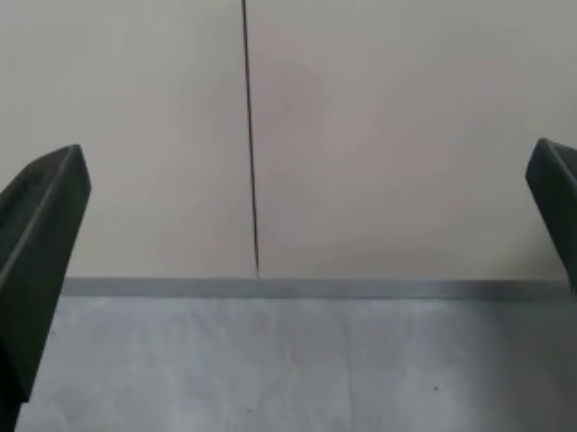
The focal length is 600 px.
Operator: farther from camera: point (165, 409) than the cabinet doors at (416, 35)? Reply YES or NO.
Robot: YES
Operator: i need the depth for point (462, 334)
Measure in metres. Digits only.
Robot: 0.837
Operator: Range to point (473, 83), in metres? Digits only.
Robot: 0.571
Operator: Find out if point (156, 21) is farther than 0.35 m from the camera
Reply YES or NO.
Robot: YES
